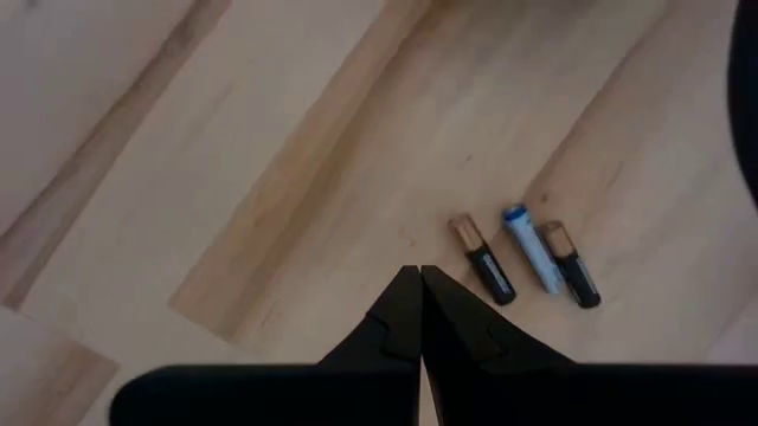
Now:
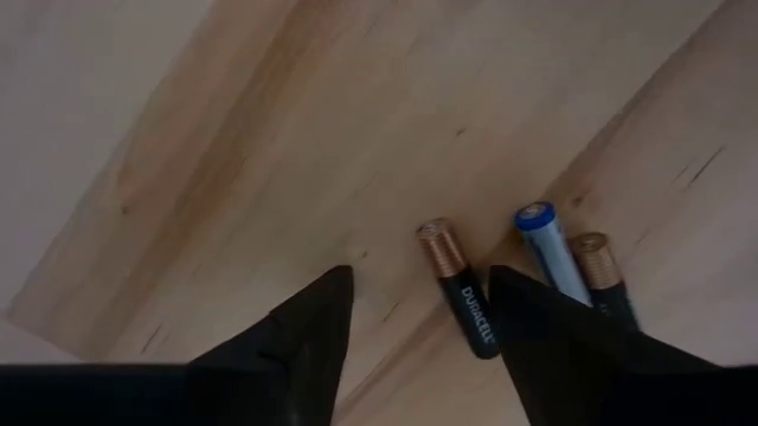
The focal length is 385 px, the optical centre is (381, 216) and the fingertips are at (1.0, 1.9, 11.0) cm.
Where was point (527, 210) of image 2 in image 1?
[509, 209]
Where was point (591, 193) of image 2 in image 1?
[548, 196]
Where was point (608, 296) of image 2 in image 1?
[566, 260]
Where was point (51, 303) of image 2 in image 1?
[201, 293]
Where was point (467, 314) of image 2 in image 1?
[488, 273]
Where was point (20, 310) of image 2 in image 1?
[180, 300]
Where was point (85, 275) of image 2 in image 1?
[226, 270]
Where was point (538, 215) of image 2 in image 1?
[515, 212]
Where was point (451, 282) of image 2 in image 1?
[475, 255]
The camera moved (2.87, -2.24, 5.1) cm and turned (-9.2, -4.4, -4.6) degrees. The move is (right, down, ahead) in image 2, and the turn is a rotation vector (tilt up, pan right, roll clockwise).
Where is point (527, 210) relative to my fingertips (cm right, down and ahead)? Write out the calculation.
Match in image 1: (509, 209)
Lens distortion: small
Corrected for the turn = (509, 209) rotated by (9.2, 4.4, 4.6) degrees = (548, 157)
Disparity in y = 157 - 210 = -53 px
Pixels from centre = 157 - 216 = -59 px
Depth = (focal length * move down - pixels from centre * move ahead) / disparity = (385 * (-2.24) - (-59) * 5.1) / (-53) = (-862.4 - (-300.9)) / (-53) = -561.5 / (-53) = 10.6 cm
Right of the camera = (x - centre x) * depth / focal length = (527 - 381) * 10.6 / 385 = 4.0 cm
Down from the camera = (y - centre y) * depth / focal length = (210 - 216) * 10.6 / 385 = -0.2 cm
From the fingertips = (right, down, depth) - fingertips = (4.0, -0.2, 10.6) - (1.0, 1.9, 11.0) = (3.0, -2.1, -0.4) cm
Between the fingers? no
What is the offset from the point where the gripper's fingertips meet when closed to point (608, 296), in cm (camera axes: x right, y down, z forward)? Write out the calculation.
Match in image 1: (566, 260)
Lens distortion: small
Corrected for the turn = (566, 260) rotated by (9.2, 4.4, 4.6) degrees = (600, 215)
Disparity in y = 215 - 296 = -81 px
Pixels from centre = 215 - 216 = -1 px
Depth = (focal length * move down - pixels from centre * move ahead) / disparity = (385 * (-2.24) - (-1) * 5.1) / (-81) = (-862.4 - (-5.1)) / (-81) = -857.3 / (-81) = 10.6 cm
Right of the camera = (x - centre x) * depth / focal length = (608 - 381) * 10.6 / 385 = 6.2 cm
Down from the camera = (y - centre y) * depth / focal length = (296 - 216) * 10.6 / 385 = 2.2 cm
From the fingertips = (right, down, depth) - fingertips = (6.2, 2.2, 10.6) - (1.0, 1.9, 11.0) = (5.2, 0.3, -0.4) cm
Between the fingers? no
